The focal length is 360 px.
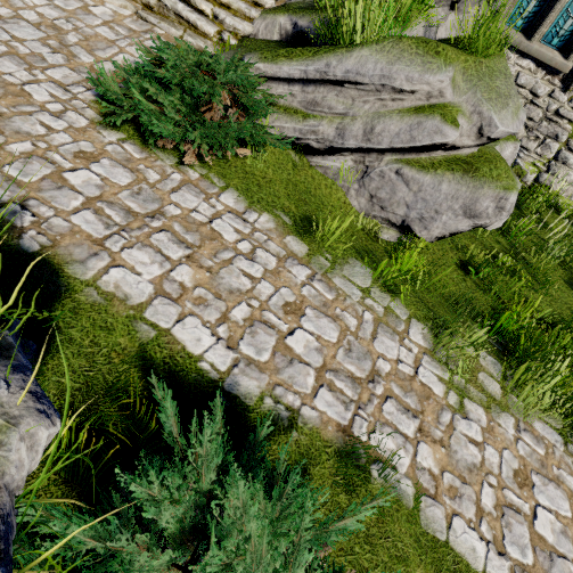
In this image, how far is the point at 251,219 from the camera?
4370 mm

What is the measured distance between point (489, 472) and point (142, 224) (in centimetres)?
412

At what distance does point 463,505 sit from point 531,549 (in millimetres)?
697

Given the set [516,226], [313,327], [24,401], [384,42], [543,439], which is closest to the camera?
[24,401]

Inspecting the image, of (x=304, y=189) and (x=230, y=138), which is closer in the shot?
(x=230, y=138)

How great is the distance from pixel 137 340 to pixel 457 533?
3000 mm

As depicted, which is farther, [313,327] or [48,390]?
[313,327]

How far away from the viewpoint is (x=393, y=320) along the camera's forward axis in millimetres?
4273

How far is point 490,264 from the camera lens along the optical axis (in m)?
6.02

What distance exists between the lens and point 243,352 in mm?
3266

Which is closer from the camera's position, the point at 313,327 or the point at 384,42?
the point at 313,327

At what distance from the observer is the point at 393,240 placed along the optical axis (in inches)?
231

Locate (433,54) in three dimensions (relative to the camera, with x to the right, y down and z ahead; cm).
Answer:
(192, -304, 448)

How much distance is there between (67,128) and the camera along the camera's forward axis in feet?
13.4

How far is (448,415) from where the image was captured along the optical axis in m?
3.74

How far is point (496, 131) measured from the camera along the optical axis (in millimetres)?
4813

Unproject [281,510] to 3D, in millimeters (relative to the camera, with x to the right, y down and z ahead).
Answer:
(-19, 1122, 1928)

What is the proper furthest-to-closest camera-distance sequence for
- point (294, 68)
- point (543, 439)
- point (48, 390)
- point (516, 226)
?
point (516, 226) → point (294, 68) → point (543, 439) → point (48, 390)

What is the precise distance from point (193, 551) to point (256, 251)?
2753 millimetres

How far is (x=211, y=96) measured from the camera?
4395 mm

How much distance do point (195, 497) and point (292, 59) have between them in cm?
500

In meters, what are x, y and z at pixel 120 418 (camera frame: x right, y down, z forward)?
(-1.13, 0.89, 2.60)

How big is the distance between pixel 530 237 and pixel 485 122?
3.85 metres
